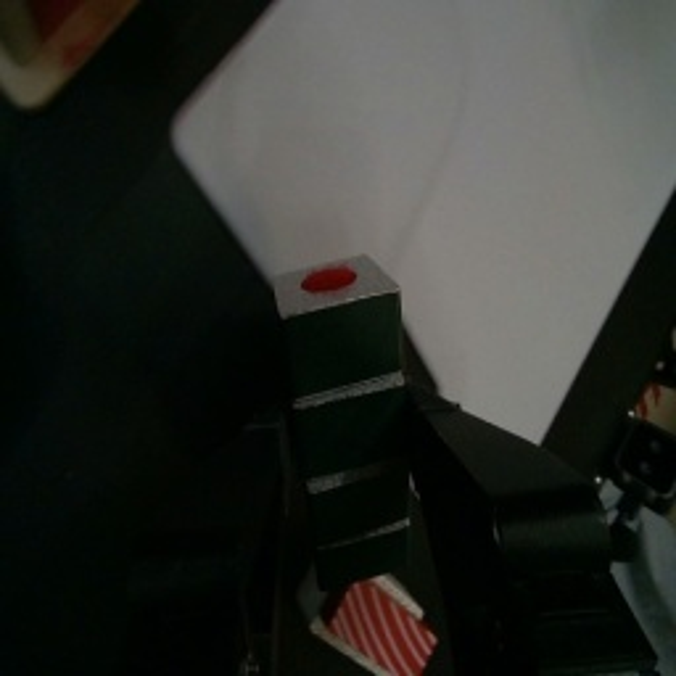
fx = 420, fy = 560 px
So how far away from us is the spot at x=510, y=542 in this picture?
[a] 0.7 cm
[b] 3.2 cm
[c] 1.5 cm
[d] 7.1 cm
[d]
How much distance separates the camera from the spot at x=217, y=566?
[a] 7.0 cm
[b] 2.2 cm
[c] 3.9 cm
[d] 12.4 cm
[a]
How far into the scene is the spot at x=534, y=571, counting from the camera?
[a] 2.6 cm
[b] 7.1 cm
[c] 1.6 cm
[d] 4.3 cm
[b]
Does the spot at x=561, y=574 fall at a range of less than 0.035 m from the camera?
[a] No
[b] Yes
[a]
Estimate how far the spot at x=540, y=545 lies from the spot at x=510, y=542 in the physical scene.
0.5 cm.
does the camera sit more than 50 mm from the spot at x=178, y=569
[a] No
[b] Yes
[b]
